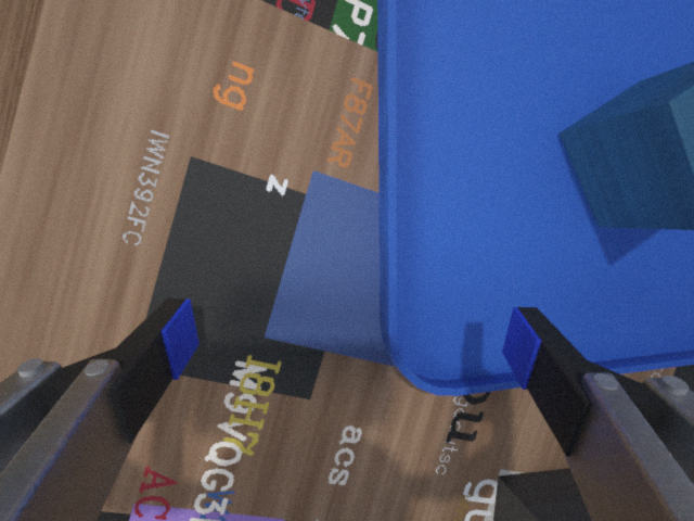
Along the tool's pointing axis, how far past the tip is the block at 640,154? 1.3 inches
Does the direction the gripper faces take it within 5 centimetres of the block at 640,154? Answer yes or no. No
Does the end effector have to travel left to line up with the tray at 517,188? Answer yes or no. No
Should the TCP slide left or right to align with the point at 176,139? Left
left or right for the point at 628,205 Right
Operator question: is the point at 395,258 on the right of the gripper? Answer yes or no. Yes
